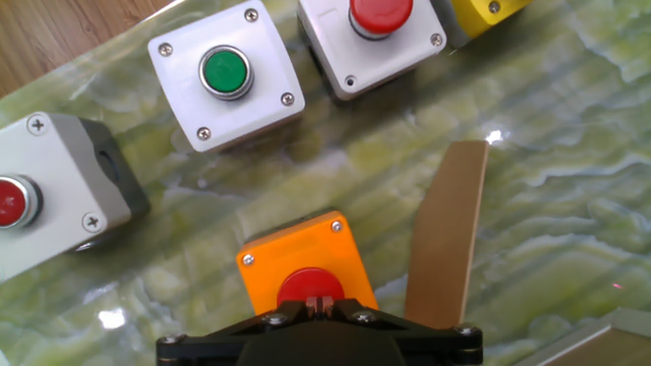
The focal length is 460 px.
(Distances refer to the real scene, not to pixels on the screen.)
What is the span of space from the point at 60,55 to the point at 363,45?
1.145m

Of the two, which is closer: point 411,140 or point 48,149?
point 48,149

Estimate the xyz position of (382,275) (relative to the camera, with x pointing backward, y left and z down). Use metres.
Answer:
(-0.350, -0.041, 0.073)

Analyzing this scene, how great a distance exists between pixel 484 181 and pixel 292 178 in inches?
5.80

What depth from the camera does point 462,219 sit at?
282mm

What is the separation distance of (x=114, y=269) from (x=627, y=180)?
39.6 cm

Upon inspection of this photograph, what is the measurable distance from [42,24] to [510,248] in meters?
1.247

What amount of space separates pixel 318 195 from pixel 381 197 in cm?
4.8

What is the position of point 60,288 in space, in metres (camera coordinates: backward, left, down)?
(-0.334, 0.194, 0.079)

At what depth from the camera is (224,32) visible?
26.2 cm

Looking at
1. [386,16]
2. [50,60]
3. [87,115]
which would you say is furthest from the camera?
[50,60]

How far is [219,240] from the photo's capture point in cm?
34.1

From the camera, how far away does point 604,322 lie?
35.1 centimetres

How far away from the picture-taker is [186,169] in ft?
1.106

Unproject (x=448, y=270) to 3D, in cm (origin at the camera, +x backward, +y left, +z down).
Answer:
(-27.3, -7.1, 5.5)

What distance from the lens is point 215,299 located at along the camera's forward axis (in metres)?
0.342

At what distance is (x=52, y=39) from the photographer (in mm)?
1153

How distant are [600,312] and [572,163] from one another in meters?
0.120

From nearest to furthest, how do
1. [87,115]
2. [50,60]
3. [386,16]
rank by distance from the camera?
[386,16] → [87,115] → [50,60]

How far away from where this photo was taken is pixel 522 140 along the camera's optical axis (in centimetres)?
35.5

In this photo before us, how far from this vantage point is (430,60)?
34.8cm

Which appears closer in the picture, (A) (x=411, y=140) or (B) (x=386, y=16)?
(B) (x=386, y=16)

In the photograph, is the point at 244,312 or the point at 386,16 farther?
the point at 244,312
